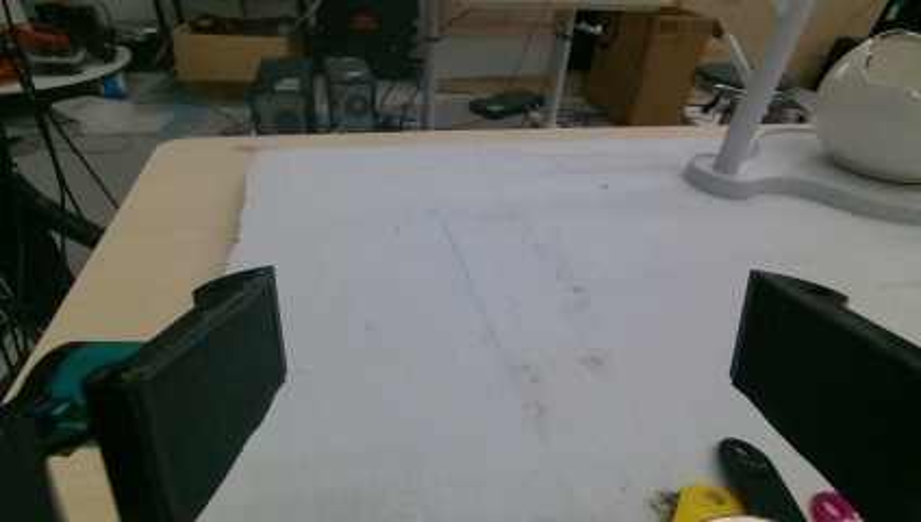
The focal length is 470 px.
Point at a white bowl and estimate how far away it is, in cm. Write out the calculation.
Location: (867, 98)
Edges: (866, 42), (866, 175)
Apparent size = 175 - 42 = 133 px
True size: about 11.0 cm
Depth = focal length * true size / apparent size = 470 * 11.0 / 133 = 38.9 cm
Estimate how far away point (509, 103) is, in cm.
238.8
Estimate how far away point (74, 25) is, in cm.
227.1
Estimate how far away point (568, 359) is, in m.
0.23
